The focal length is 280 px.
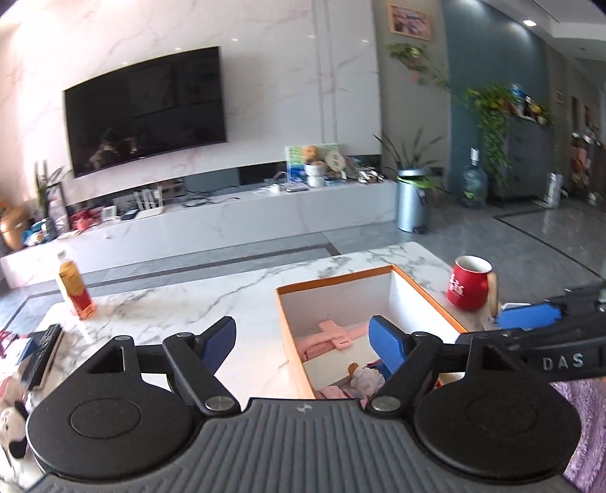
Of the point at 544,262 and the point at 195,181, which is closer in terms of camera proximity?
the point at 544,262

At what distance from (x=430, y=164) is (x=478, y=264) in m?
1.96

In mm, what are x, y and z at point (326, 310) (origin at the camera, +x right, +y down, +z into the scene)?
(39, 97, 479)

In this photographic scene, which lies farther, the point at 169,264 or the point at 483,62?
the point at 483,62

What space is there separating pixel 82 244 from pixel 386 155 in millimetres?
2467

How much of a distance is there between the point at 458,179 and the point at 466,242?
3.351ft

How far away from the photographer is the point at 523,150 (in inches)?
84.65

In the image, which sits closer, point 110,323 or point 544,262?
point 110,323

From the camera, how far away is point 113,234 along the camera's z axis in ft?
5.38

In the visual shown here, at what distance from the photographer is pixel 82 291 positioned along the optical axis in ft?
1.81

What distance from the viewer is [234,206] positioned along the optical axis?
180.8 centimetres

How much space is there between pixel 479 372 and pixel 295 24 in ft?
7.45

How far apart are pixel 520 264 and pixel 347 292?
62.61 inches

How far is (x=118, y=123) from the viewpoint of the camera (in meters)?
1.49

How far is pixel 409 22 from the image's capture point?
171.3cm

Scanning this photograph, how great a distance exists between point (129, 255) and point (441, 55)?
10.113ft

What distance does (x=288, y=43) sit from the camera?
1624 mm

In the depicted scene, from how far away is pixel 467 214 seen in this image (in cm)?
223.2

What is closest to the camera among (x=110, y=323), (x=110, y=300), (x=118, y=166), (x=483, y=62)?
(x=110, y=323)

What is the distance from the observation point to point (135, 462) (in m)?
0.04

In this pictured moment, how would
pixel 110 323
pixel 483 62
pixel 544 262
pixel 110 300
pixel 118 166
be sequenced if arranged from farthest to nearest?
pixel 483 62 → pixel 118 166 → pixel 544 262 → pixel 110 300 → pixel 110 323

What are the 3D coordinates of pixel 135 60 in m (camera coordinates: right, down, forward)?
(-1.196, -1.366, 1.390)

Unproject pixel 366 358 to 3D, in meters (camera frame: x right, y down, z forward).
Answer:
(0.098, 0.165, 0.415)
